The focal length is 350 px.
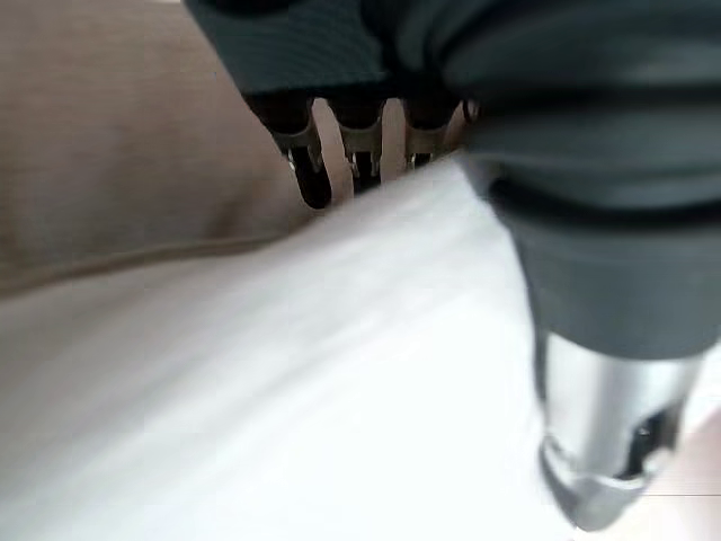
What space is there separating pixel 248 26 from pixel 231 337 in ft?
0.283

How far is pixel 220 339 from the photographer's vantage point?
0.390ft

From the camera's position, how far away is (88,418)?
112 millimetres

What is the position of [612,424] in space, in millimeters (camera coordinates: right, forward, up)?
(67, 97, -37)

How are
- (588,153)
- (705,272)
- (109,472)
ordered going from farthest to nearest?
1. (109,472)
2. (705,272)
3. (588,153)

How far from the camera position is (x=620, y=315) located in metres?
0.078

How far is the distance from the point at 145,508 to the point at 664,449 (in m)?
0.155

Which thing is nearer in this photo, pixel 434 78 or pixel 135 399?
pixel 434 78

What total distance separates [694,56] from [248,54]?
0.084m

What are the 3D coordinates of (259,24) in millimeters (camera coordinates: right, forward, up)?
(-23, 74, 56)

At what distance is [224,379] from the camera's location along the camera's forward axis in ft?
0.381

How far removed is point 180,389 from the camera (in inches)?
4.53

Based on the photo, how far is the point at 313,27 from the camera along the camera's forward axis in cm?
7.3

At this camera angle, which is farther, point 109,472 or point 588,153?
point 109,472

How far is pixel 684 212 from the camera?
0.058 metres

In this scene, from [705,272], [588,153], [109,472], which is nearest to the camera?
[588,153]

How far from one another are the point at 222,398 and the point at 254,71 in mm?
96

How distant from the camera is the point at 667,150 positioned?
51 millimetres

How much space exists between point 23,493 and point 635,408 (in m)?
0.176

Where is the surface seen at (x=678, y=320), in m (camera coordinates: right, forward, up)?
(0.072, 0.082, -0.007)

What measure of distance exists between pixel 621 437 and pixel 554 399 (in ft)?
0.063

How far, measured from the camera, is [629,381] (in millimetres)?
87
